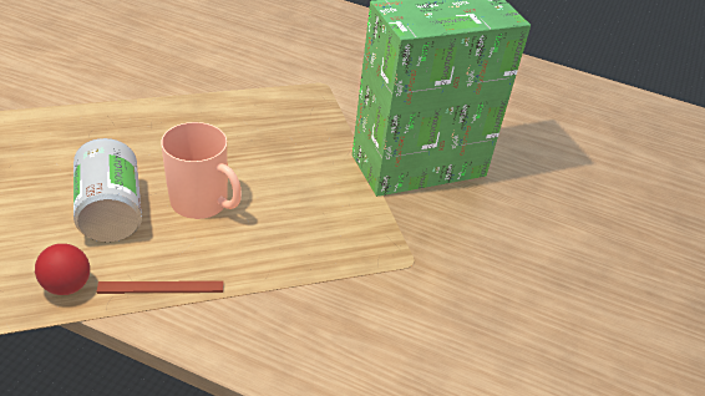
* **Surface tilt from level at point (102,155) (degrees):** 2
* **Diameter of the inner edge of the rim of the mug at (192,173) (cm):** 7
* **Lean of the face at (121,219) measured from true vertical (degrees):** 0
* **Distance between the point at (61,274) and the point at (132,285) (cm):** 8
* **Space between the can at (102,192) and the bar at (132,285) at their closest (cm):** 6
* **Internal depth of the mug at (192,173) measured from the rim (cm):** 9
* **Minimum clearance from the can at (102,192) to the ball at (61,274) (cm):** 3
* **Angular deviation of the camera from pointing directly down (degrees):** 49
